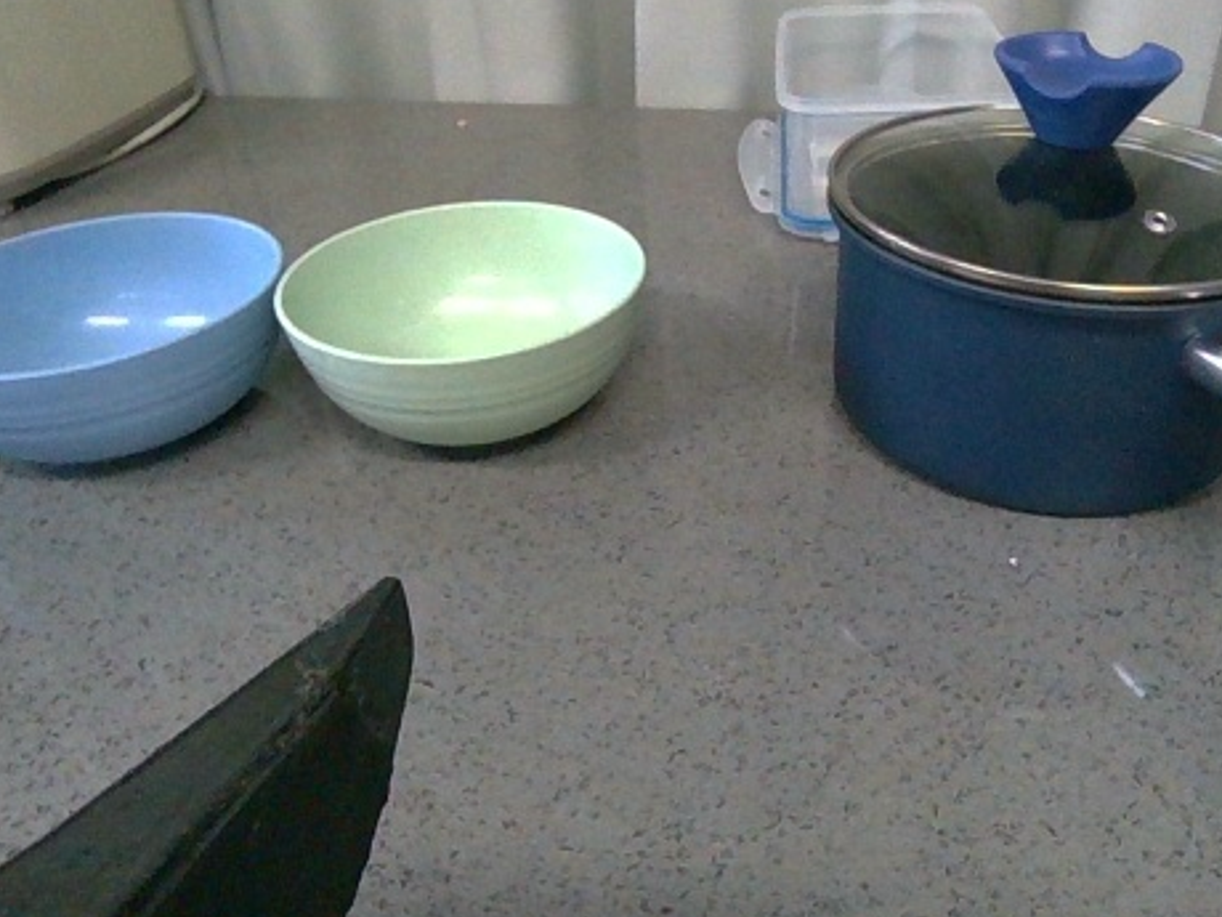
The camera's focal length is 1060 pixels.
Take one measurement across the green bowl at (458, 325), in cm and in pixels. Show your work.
Physical size ≈ 12.5 cm
Edge pixels: (282, 324), (633, 324)
Apparent size = 633 − 282 = 351 px
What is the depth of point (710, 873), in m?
0.247
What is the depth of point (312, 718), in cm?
7.9
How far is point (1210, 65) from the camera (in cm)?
70.9
